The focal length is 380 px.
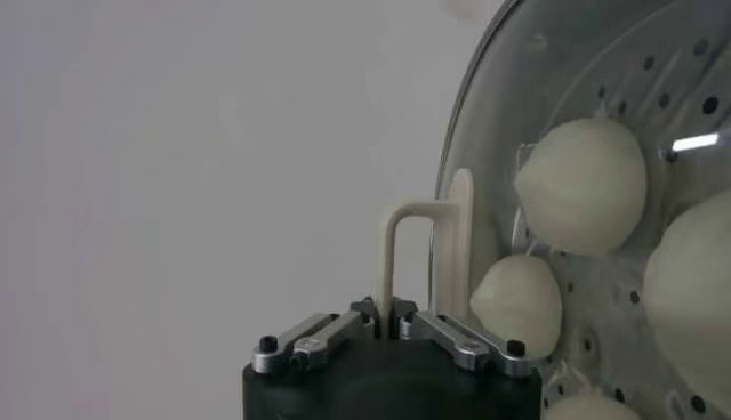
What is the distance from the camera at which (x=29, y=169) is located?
0.465 m

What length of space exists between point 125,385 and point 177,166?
0.940ft

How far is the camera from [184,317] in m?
0.484

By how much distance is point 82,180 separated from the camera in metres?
0.472

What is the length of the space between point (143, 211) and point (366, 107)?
31.9 cm

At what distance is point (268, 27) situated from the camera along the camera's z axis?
0.481m

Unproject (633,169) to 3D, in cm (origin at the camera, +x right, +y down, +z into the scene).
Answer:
(15.2, -2.4, 21.3)

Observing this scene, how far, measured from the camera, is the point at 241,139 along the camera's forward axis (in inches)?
19.29

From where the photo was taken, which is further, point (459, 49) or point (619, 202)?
point (459, 49)

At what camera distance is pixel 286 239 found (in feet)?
1.643

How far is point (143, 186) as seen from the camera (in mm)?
484

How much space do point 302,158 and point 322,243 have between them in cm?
11.6

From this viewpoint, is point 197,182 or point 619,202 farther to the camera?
point 197,182

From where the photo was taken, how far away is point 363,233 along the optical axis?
0.506 metres

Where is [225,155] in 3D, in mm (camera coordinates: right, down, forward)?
(-186, -73, 492)

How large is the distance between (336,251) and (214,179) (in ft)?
0.612
